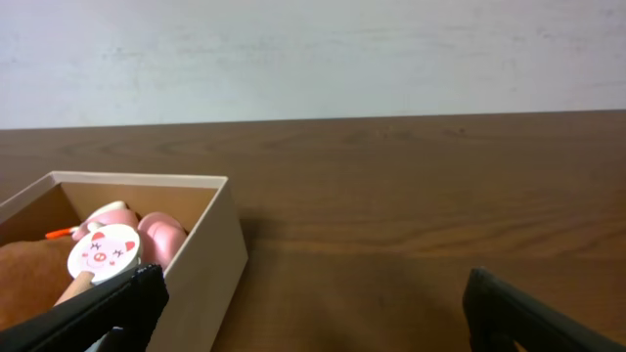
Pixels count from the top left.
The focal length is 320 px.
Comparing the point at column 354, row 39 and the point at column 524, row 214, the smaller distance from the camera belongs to the point at column 524, row 214.
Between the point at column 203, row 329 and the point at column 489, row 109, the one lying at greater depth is the point at column 489, row 109.
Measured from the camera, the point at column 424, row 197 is 15.4 inches away.
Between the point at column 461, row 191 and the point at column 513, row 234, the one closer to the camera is the point at column 513, row 234.
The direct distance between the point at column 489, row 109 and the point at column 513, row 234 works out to 13.1 inches.
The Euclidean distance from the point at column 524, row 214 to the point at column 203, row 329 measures 13.6 inches.
